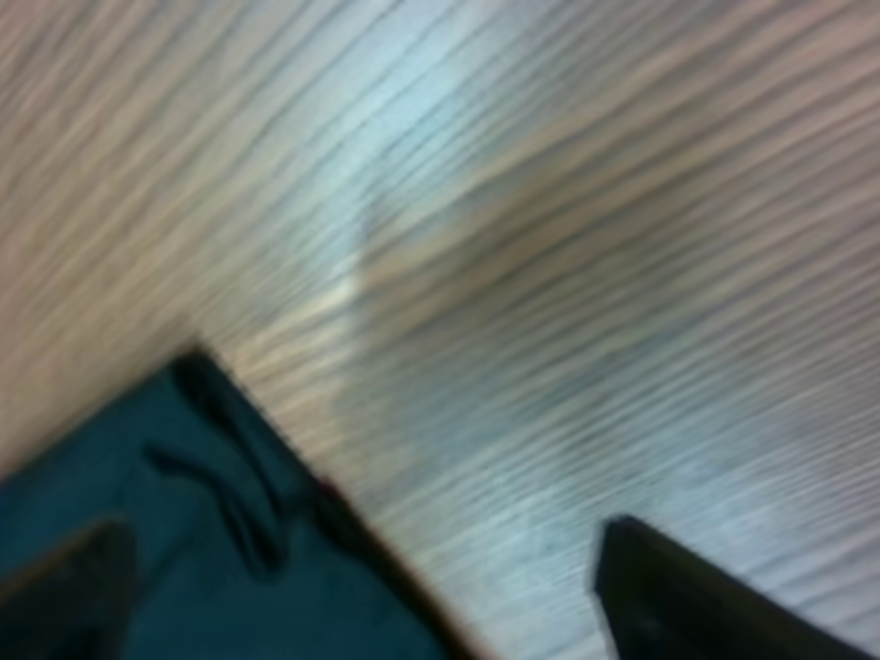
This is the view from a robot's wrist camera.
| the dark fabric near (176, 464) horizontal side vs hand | left |
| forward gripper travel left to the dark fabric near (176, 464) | 116 mm |
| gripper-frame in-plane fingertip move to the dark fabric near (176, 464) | left 74 mm, then down 74 mm |
